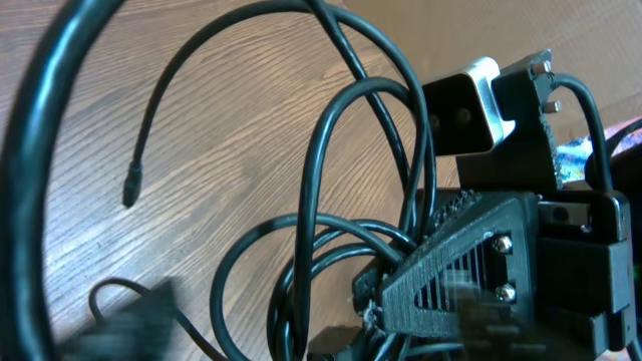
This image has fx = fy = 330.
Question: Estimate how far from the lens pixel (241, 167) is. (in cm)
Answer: 46.1 cm

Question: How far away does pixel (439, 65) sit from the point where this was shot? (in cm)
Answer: 75.8 cm

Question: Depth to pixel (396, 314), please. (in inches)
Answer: 4.5 in

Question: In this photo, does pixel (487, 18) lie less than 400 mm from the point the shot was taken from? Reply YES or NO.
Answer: NO

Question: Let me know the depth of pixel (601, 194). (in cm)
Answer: 13.1 cm

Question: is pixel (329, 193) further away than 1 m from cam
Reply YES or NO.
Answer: NO

